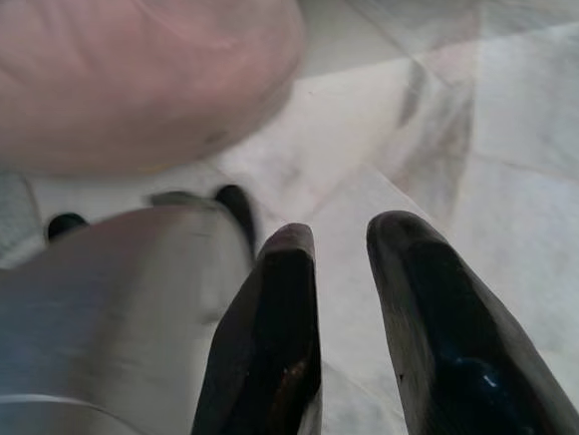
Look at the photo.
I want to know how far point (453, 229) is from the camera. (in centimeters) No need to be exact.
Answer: 66 centimeters, roughly.
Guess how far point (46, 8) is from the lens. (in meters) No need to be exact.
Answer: I'd say 0.29 meters.
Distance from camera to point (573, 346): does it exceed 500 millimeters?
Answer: Yes.
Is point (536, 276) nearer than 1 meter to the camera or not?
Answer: Yes.
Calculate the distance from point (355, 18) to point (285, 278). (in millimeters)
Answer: They're about 625 millimeters apart.
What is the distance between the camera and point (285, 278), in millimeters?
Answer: Estimated at 71 millimeters.
